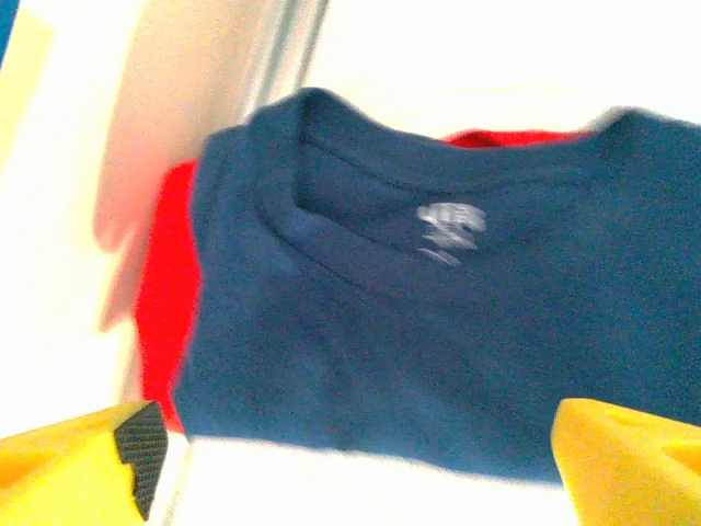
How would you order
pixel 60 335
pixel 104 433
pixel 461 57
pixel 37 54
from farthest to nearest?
1. pixel 461 57
2. pixel 60 335
3. pixel 37 54
4. pixel 104 433

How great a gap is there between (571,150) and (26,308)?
264 mm

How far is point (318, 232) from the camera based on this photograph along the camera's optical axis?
203 millimetres

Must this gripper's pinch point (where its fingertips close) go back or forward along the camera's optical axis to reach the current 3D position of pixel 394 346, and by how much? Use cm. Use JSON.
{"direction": "forward", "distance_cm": 10.2}

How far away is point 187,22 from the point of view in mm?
246

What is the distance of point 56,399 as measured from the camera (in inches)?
9.19

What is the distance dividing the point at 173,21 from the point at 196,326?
168mm

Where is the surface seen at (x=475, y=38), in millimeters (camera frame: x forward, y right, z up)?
(256, 75, 134)

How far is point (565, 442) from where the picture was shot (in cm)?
8.9

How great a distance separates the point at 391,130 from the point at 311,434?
5.99 inches

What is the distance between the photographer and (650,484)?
6.5cm

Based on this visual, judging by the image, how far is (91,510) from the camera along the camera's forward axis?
71 mm

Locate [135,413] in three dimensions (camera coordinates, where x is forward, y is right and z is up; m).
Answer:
(0.084, -0.043, -0.030)

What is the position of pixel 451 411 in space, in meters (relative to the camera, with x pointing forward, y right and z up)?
(0.186, 0.043, -0.064)

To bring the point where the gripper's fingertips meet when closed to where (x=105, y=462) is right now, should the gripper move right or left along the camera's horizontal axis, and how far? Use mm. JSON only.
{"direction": "left", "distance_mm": 45}

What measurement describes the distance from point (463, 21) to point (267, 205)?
0.167 m

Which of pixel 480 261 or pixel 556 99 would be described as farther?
pixel 556 99

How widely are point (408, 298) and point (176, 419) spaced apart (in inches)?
5.35

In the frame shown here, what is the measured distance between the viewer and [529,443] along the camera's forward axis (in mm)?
178

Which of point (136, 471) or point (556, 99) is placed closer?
point (136, 471)

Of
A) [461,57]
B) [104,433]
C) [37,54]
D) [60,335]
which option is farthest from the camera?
[461,57]

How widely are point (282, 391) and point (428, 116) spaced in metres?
0.177

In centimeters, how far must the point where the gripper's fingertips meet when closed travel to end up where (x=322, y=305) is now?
11.4

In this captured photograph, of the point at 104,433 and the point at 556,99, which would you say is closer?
the point at 104,433

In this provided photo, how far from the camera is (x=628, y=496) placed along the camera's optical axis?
7.0cm

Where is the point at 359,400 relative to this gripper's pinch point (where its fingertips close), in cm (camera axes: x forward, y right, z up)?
(10.5, 0.2, -2.9)

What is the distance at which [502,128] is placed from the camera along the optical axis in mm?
250
